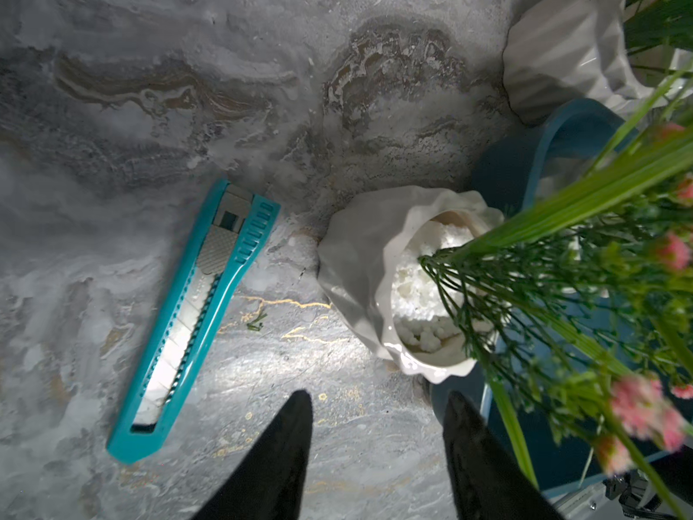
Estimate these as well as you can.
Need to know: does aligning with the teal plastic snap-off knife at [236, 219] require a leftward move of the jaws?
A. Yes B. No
A. Yes
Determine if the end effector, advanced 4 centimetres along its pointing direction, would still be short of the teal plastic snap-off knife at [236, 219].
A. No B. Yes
B. Yes
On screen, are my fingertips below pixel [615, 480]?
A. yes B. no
B. no
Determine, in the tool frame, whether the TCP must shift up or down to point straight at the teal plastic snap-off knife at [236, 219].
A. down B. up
B. up
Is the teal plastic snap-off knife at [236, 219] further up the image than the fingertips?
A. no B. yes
B. yes
